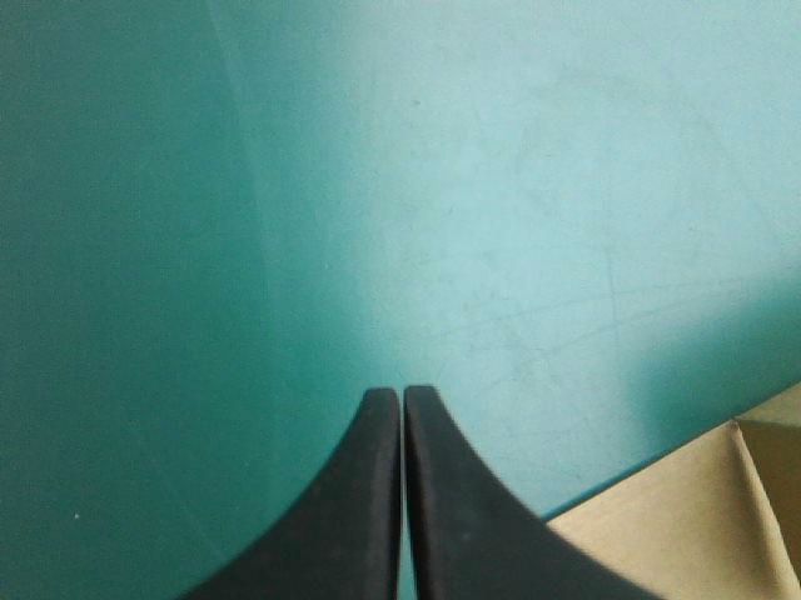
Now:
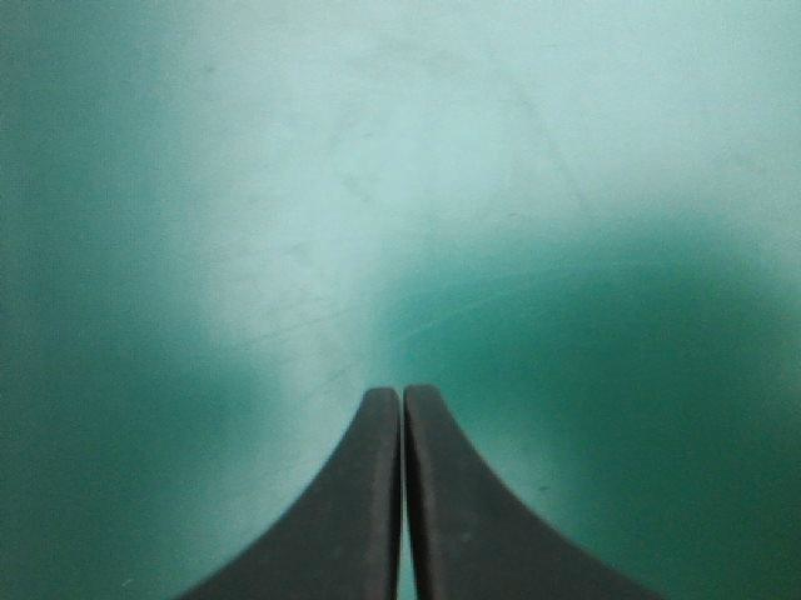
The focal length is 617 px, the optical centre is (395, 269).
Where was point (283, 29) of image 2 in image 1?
[471, 61]
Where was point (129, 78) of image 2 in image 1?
[348, 114]
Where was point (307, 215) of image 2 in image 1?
[492, 223]
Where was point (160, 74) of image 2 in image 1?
[372, 109]
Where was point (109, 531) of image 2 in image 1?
hidden
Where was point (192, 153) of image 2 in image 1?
[396, 173]
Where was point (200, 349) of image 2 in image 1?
[405, 338]
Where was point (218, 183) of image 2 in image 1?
[417, 198]
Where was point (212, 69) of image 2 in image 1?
[412, 101]
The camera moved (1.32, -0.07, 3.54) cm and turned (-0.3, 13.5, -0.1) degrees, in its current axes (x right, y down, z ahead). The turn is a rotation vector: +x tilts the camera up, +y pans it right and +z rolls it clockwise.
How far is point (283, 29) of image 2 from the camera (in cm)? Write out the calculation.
Same point in image 1: (471, 61)
Lens distortion: small
With the camera's turn undone = (471, 61) rotated by (0.3, -13.5, 0.1) degrees = (325, 58)
Disparity in x = 325 - 283 = 42 px
Pixels from centre = 325 - 395 = -70 px
Depth = (focal length * move right - pixels from centre * move ahead) / disparity = (617 * 1.32 - (-70) * 3.54) / 42 = (814.44 - (-247.8)) / 42 = 1062.24 / 42 = 25.3 cm
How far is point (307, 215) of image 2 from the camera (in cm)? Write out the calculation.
Same point in image 1: (492, 223)
Lens distortion: small
With the camera's turn undone = (492, 223) rotated by (0.3, -13.5, 0.1) degrees = (346, 220)
Disparity in x = 346 - 307 = 39 px
Pixels from centre = 346 - 395 = -49 px
Depth = (focal length * move right - pixels from centre * move ahead) / disparity = (617 * 1.32 - (-49) * 3.54) / 39 = (814.44 - (-173.46)) / 39 = 987.9 / 39 = 25.3 cm
